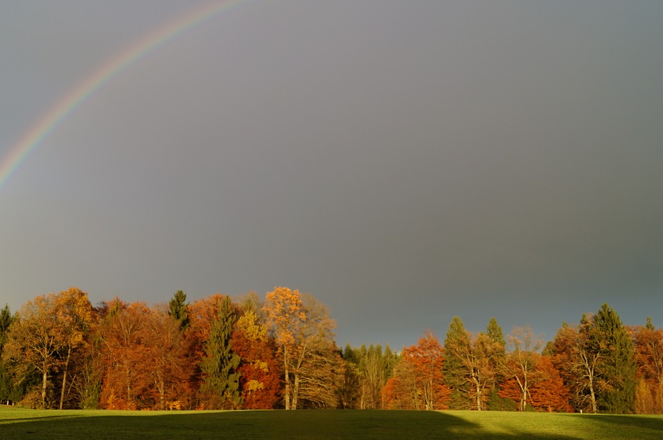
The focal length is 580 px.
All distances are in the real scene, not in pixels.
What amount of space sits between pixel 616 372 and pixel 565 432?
199 feet

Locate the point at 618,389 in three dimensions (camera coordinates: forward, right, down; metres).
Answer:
(78.18, 37.48, 22.22)

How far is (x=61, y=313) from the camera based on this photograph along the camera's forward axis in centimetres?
7247

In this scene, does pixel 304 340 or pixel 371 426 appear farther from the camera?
pixel 304 340

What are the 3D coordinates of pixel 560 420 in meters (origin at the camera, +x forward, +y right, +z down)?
(35.20, 13.48, 11.85)

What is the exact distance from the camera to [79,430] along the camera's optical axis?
2562 cm

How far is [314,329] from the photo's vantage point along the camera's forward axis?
74.6m

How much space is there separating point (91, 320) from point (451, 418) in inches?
2276

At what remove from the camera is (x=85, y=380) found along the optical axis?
75959 millimetres

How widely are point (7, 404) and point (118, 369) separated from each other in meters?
15.6

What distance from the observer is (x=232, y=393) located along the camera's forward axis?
228 ft

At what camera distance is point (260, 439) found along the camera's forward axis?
23343 millimetres

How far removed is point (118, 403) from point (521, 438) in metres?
57.4

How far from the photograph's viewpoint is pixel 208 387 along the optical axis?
228ft

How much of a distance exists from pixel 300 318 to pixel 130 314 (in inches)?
920

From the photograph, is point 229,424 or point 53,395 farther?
point 53,395

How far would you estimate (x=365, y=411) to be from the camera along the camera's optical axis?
169 ft

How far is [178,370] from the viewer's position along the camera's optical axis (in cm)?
7011

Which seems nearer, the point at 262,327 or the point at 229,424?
the point at 229,424

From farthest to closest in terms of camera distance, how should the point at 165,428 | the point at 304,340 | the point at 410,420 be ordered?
the point at 304,340 > the point at 410,420 > the point at 165,428

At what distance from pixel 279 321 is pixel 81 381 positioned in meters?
27.8

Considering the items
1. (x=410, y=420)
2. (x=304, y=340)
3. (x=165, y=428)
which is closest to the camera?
(x=165, y=428)

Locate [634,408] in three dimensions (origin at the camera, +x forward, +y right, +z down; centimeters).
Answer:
(7500, 3789, 2371)
